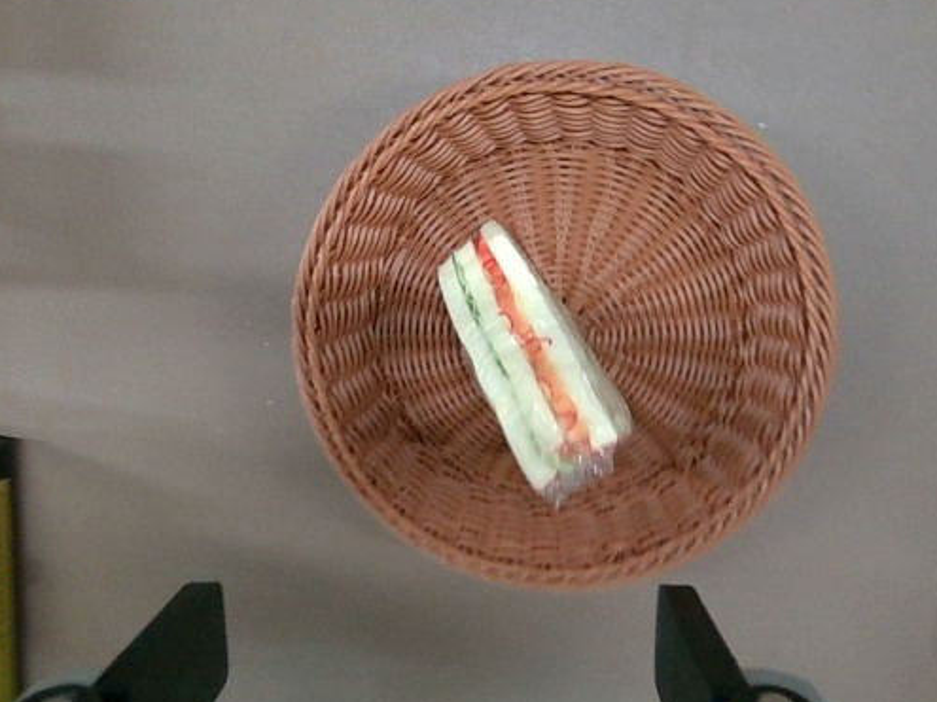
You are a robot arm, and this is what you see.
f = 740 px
Could a parallel gripper set to 40 cm close around the basket at (752, 275)? Answer yes or no.
=> Yes.
